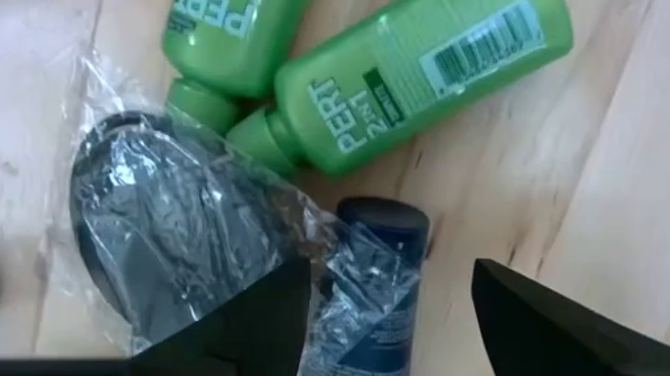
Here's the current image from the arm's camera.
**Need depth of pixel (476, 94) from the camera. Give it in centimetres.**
12.0

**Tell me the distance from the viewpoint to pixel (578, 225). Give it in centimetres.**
13.7

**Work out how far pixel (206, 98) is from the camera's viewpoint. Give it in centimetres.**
13.3

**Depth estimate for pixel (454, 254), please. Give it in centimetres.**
14.5

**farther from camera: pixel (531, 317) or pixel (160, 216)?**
pixel (160, 216)

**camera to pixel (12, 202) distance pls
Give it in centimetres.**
17.5

